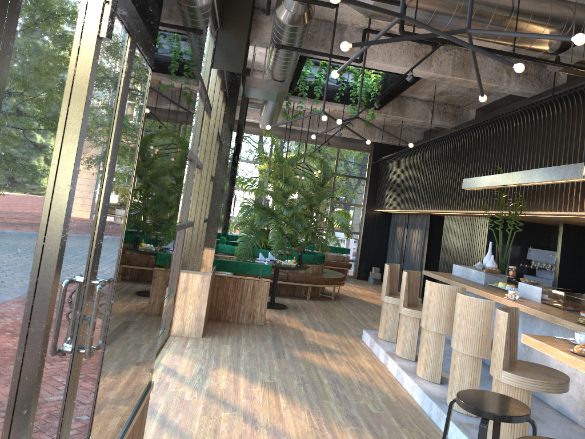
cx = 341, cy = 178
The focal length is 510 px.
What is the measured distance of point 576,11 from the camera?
479cm

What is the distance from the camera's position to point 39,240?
132cm

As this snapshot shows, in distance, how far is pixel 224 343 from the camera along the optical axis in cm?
600

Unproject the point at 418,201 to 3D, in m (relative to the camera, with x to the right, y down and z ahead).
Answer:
(1.71, 0.50, 11.16)

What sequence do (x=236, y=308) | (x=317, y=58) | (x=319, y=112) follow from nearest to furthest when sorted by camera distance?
(x=319, y=112) < (x=236, y=308) < (x=317, y=58)

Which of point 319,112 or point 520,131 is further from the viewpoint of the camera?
point 520,131

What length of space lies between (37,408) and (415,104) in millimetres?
10227

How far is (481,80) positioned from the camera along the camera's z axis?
7755 millimetres

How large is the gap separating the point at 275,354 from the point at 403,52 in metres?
4.57

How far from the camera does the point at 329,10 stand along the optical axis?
275 inches

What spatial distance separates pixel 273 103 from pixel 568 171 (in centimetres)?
540

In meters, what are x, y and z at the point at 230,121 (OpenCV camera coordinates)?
(-1.37, -0.71, 6.31)

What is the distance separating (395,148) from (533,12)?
10.3m

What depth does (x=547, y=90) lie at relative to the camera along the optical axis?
7.70 m

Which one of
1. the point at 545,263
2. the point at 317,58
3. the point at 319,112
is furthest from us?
the point at 545,263

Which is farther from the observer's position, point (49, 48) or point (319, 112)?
point (319, 112)

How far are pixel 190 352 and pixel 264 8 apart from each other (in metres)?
4.66

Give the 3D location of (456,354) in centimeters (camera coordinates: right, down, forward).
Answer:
(101, 152, 440)

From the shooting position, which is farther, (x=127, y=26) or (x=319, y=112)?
(x=319, y=112)

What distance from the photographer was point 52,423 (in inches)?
51.1

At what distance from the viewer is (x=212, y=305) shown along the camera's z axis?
7.11 metres

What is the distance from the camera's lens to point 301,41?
5787mm

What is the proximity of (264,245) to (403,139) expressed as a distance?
5.83 meters
